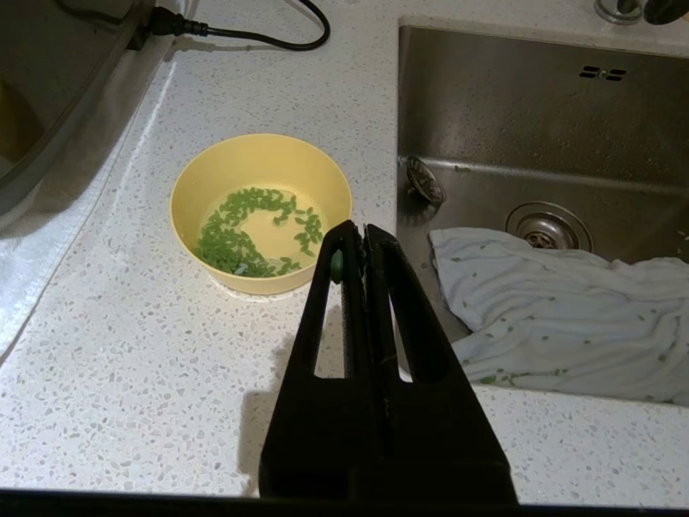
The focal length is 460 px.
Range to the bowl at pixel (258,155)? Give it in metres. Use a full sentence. Looking through the camera, the bowl at pixel (258,155) is about 0.312 m away.
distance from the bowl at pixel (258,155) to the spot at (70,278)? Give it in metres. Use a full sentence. The bowl at pixel (258,155) and the spot at (70,278) sit about 0.151 m from each other.
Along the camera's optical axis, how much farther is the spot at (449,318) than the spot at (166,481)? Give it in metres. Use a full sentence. The front-to-back separation from the spot at (166,481) back to the spot at (449,318) is 0.278 m.
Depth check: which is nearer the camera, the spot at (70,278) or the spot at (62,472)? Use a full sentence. Depth-wise, of the spot at (70,278) and the spot at (62,472), the nearer is the spot at (62,472).
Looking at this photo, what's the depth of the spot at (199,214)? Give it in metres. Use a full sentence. Along the camera's viewing axis, the spot at (199,214) is 0.304 m out.
